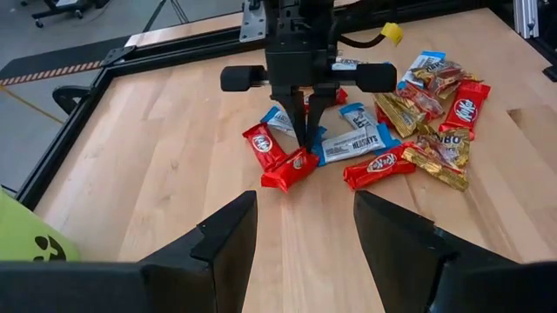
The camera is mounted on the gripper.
Q: Would the candy @ [387, 164] appear on the left or right if this photo were shown mirrored?
(a) left (b) right
A: (a)
Q: Were the candy @ [387, 164] dragged directly away from the gripper, would it drift left or right in this view?
(a) left (b) right
A: (b)
